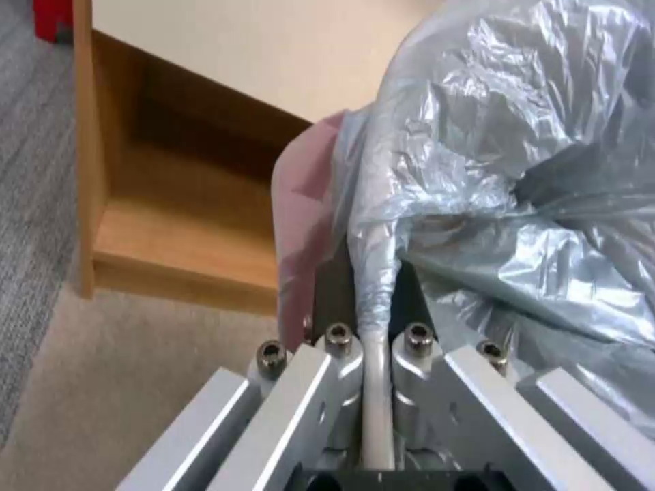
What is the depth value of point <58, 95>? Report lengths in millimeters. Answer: 599mm
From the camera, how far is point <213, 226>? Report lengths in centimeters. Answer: 50.5cm
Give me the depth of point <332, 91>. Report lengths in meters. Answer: 0.333m
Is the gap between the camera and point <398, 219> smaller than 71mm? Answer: no
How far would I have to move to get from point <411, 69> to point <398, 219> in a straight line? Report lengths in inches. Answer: 1.5in
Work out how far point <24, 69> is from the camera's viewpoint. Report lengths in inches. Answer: 23.5in
